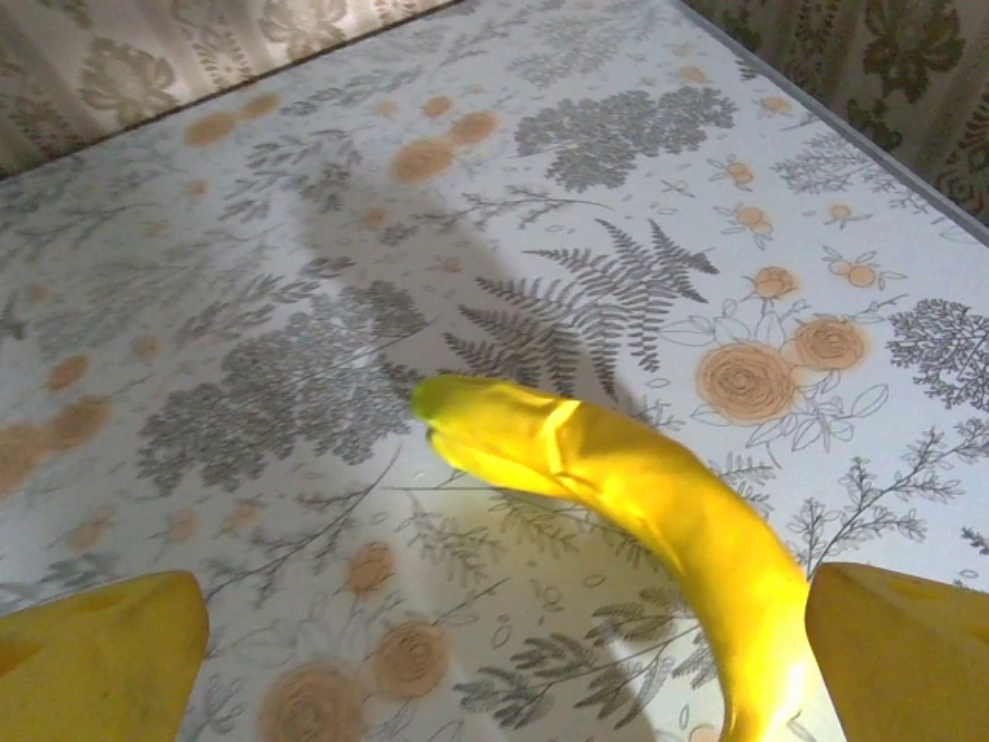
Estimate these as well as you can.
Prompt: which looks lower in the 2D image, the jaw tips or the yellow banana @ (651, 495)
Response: the jaw tips

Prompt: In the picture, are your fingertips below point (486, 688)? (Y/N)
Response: N

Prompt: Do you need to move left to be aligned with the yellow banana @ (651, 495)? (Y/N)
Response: N

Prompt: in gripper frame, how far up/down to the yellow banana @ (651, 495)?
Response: 1.4 inches down

